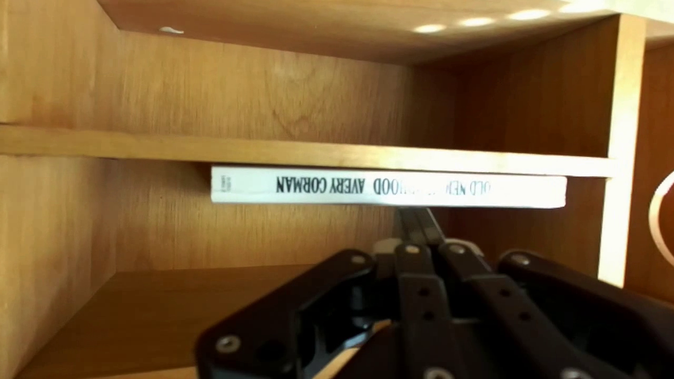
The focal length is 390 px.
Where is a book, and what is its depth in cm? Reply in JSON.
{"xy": [246, 185], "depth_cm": 15.8}
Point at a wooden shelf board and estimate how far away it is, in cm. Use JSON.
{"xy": [31, 141], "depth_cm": 12.4}
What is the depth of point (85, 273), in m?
0.20
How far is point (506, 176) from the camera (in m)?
0.19
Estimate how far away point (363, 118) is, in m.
0.31
